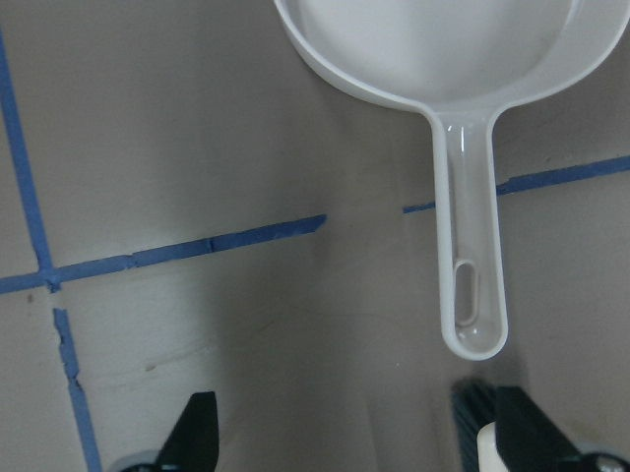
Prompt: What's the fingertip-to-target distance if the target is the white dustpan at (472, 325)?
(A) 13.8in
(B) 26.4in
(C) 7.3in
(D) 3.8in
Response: D

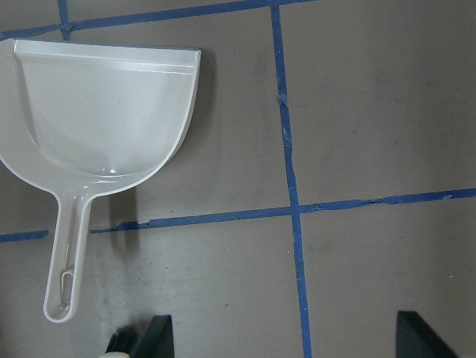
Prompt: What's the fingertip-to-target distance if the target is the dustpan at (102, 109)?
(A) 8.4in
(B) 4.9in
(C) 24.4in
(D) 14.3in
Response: D

